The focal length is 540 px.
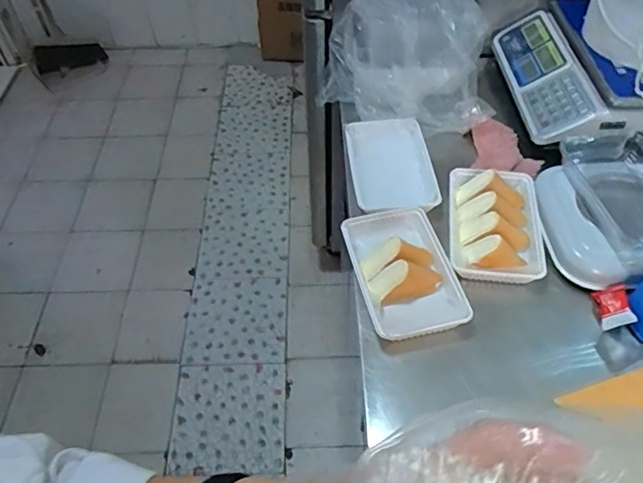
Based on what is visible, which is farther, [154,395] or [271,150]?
[271,150]

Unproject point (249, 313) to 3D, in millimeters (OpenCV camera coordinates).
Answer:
(-215, 214, 1603)

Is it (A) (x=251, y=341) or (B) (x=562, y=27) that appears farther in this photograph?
(A) (x=251, y=341)

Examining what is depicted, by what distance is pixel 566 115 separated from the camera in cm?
88.3

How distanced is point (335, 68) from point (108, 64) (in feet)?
5.182

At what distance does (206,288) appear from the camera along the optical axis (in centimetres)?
165.2

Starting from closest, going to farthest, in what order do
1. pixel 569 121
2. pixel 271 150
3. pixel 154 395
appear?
pixel 569 121 → pixel 154 395 → pixel 271 150

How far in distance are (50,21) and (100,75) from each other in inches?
10.17

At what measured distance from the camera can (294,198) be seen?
188.1cm

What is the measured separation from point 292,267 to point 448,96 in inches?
33.07

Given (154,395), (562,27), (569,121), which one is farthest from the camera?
(154,395)

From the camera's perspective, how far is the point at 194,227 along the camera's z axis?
1794 mm

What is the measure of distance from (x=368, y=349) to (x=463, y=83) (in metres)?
0.556

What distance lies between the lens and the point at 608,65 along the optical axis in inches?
35.60

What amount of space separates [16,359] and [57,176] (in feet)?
2.306

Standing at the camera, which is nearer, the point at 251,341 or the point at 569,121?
the point at 569,121

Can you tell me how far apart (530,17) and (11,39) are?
6.561 ft

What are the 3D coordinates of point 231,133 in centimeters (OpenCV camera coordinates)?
(-35.0, -42.0, 209.2)

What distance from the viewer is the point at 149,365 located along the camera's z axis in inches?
58.68

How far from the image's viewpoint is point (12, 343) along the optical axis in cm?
149.6

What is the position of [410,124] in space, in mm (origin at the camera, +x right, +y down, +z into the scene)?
(152, -199, 922)

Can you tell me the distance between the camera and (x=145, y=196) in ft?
6.130

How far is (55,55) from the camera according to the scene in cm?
217.7
